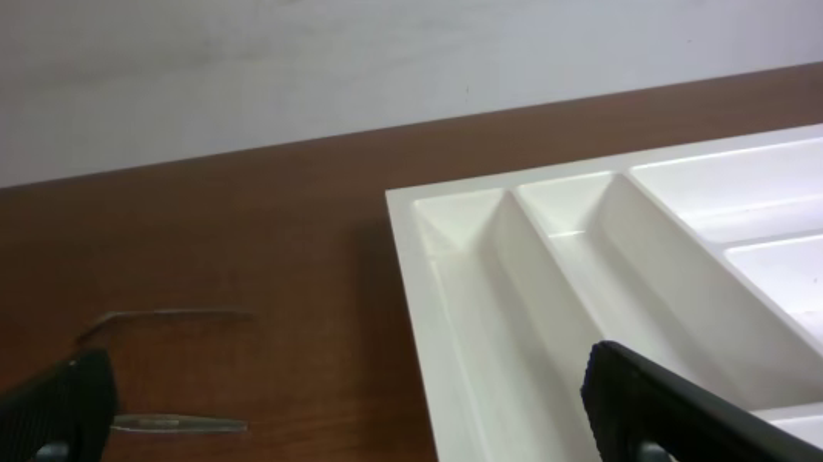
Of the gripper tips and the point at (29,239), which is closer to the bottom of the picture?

the gripper tips

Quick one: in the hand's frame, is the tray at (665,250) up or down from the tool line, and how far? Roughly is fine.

down by 11 centimeters

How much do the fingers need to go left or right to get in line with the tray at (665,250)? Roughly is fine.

right by 21 centimeters

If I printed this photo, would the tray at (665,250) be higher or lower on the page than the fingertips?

higher

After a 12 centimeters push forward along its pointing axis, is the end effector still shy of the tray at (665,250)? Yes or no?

yes

